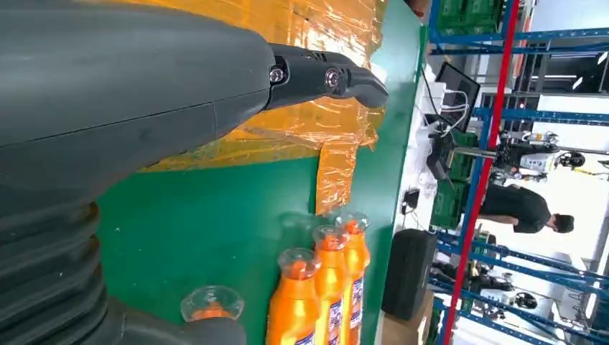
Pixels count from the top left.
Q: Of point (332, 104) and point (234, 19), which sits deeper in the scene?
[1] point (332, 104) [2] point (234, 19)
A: [1]
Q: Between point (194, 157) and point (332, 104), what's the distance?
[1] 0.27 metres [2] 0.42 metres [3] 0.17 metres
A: [1]
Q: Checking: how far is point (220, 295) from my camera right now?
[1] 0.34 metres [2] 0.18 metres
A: [1]
